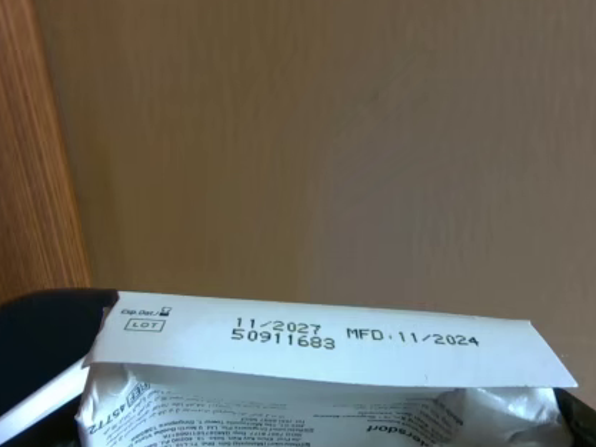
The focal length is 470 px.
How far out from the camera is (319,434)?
74 millimetres

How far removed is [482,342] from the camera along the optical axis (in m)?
0.07

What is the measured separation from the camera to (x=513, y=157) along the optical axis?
22.7 cm

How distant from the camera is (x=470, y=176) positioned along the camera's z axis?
233 mm

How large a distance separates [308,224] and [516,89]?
126 millimetres

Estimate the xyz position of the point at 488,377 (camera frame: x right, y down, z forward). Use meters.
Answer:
(0.029, 0.024, 0.069)

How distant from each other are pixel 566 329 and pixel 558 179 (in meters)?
0.10

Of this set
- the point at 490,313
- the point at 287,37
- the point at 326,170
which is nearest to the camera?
the point at 287,37

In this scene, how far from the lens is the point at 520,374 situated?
0.230 feet

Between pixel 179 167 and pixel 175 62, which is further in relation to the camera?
pixel 179 167

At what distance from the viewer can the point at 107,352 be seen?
2.72 inches

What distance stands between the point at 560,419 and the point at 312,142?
0.19 meters

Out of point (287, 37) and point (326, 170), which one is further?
point (326, 170)

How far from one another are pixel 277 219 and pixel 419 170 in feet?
0.26

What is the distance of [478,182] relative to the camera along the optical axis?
23.4 cm

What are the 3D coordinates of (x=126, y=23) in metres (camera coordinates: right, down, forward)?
(-0.082, -0.096, 0.224)

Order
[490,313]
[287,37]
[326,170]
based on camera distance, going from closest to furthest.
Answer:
1. [287,37]
2. [326,170]
3. [490,313]

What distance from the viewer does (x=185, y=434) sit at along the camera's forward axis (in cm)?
7.4

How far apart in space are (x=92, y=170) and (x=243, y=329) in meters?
0.21

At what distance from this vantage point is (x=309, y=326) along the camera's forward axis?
7.7 cm

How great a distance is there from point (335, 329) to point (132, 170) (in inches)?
8.18

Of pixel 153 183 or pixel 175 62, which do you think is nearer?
pixel 175 62

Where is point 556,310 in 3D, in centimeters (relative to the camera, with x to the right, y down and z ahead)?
(15.0, 5.1, 25.9)
